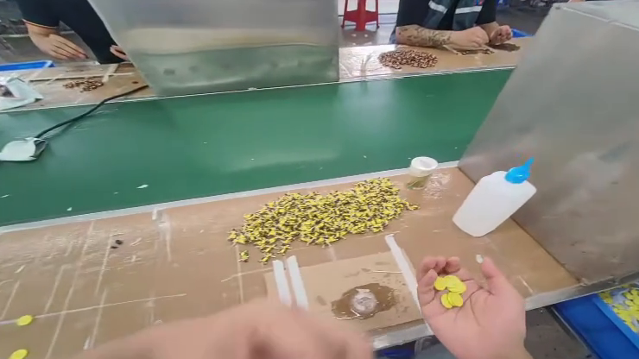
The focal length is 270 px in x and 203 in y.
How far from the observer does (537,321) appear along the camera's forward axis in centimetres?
87.7

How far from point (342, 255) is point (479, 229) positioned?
25.7cm

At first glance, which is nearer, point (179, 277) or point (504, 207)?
point (504, 207)

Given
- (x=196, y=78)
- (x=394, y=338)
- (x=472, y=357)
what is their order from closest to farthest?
(x=472, y=357)
(x=394, y=338)
(x=196, y=78)

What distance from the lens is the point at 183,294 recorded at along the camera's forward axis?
1.349ft

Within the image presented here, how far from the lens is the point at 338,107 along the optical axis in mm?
1039

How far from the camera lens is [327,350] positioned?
0.347 ft

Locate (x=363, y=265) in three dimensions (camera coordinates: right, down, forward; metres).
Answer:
(0.074, 0.188, 0.420)

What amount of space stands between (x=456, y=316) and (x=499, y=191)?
0.851 feet

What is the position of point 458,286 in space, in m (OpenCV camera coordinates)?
(0.146, 0.147, 0.246)

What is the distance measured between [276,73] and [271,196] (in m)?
0.642

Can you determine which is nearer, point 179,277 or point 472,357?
point 472,357

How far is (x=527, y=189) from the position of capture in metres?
0.370

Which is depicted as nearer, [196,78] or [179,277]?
[179,277]

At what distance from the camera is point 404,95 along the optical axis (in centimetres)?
114.9

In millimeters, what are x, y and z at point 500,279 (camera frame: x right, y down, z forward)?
(185, 133, 237)

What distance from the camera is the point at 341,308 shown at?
36.2 cm

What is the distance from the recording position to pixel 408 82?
1.131 m

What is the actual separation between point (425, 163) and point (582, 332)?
0.606 m

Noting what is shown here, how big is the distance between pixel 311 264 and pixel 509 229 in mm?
376

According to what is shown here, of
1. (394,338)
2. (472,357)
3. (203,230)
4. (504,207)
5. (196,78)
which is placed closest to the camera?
(472,357)

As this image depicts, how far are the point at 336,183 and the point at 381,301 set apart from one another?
13.28 inches

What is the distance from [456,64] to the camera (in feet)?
3.862
